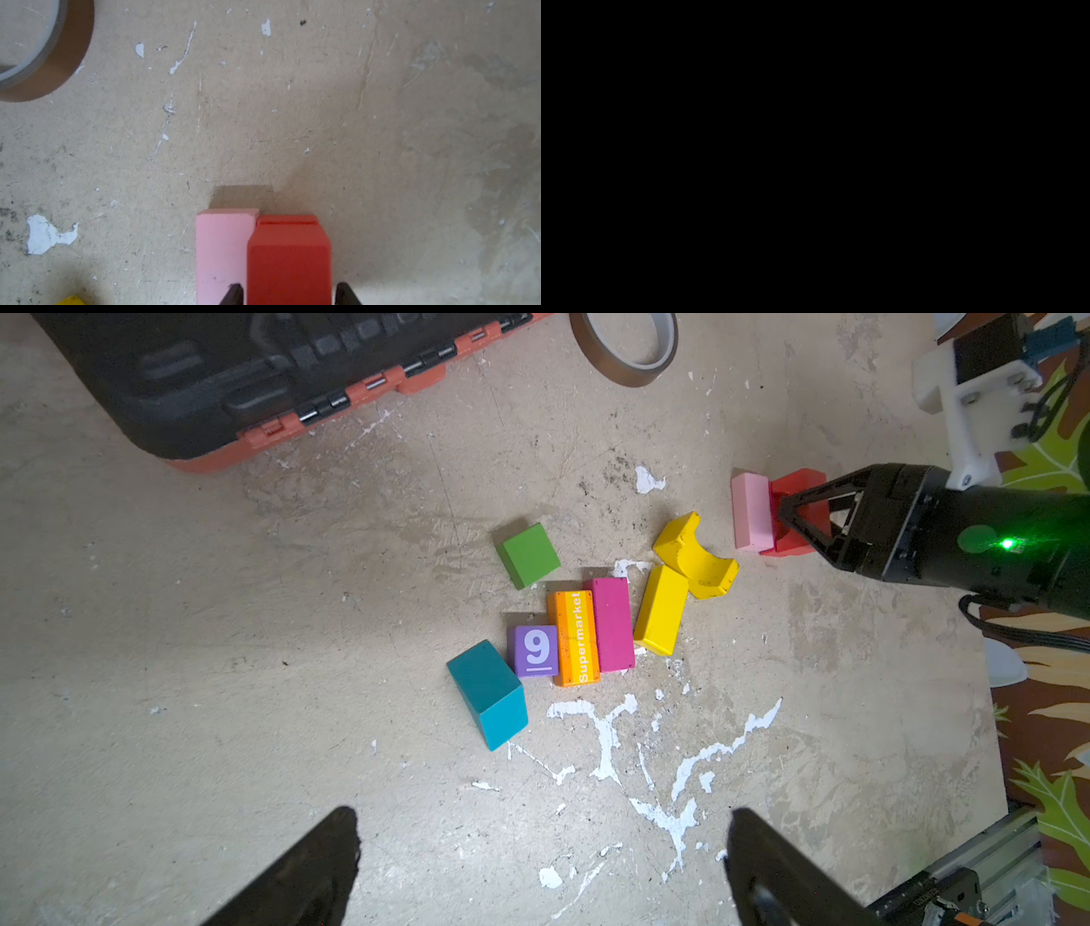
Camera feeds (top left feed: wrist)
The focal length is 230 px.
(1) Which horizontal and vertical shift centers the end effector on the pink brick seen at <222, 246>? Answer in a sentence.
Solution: In the wrist camera view, aligning the jaws with the pink brick seen at <222, 246> takes a move of 3.0 cm left and 0.7 cm up.
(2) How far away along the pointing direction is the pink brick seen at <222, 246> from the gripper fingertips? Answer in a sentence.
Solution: Along where the gripper points, the separation between its tips and the pink brick seen at <222, 246> is 2.0 cm.
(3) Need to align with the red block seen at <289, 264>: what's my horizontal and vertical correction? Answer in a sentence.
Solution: For a straight-on approach to the red block seen at <289, 264>, shift the end effector 0.1 cm right and 2.6 cm up.
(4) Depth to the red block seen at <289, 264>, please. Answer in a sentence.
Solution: In camera coordinates, the red block seen at <289, 264> has a depth of 7.7 cm.
